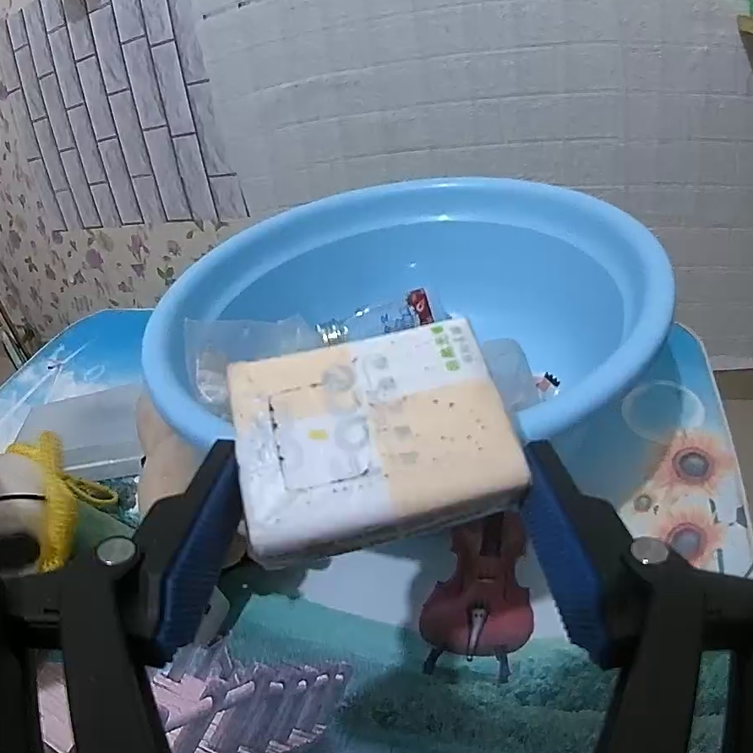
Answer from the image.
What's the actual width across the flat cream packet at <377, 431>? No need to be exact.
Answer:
6 centimeters wide.
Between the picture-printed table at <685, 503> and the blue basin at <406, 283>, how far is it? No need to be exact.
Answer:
Straight line: 22 centimeters.
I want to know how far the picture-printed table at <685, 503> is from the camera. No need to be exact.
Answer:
It's 20 centimeters away.
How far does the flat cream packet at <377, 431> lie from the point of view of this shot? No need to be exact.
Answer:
It's roughly 11 centimeters from the lens.
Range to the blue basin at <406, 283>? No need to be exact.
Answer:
Estimated at 35 centimeters.
